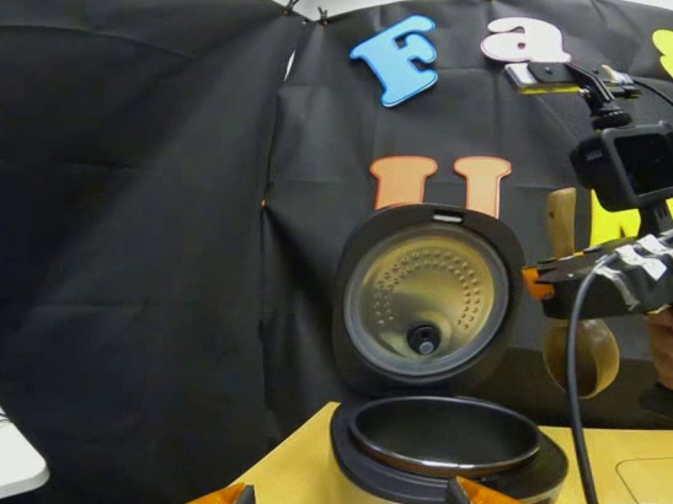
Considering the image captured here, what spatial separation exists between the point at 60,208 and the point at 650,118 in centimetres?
120.8

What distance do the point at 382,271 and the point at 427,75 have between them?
0.759 m

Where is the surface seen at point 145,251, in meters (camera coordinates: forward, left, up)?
(0.766, 0.406, 0.018)

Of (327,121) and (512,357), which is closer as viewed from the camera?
(512,357)

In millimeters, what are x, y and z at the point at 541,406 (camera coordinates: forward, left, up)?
(630, -406, -327)

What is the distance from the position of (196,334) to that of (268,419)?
0.973 feet

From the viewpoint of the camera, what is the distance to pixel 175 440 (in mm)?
732

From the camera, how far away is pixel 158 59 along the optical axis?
766mm

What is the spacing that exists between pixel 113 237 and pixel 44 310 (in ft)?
0.726

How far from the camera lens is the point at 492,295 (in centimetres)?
40.5

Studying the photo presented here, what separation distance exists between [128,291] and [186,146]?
1.300 ft

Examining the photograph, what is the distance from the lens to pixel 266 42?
101.7 centimetres

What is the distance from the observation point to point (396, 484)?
221 millimetres

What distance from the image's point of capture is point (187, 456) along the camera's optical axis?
740 millimetres

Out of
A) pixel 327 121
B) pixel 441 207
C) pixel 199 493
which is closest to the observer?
pixel 441 207

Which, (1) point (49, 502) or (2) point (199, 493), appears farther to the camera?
(2) point (199, 493)

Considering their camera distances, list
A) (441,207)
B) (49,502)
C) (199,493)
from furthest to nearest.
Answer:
(199,493) → (49,502) → (441,207)

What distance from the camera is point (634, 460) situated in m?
0.405

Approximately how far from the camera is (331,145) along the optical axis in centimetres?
96.0

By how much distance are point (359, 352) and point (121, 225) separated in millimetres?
616

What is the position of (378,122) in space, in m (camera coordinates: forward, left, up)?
(0.943, -0.100, 0.380)

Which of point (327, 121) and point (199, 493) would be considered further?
point (327, 121)

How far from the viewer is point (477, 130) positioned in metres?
0.809
